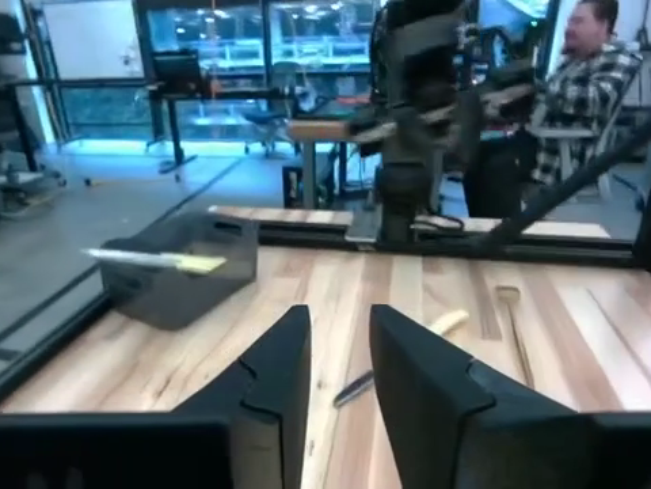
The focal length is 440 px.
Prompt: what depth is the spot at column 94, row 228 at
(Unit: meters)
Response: 3.10 m

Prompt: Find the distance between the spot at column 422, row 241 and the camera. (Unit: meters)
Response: 0.72 m

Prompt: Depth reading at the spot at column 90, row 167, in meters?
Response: 4.41 m

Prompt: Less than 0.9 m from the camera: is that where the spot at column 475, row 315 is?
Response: Yes

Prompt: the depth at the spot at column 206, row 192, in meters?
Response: 3.71 m

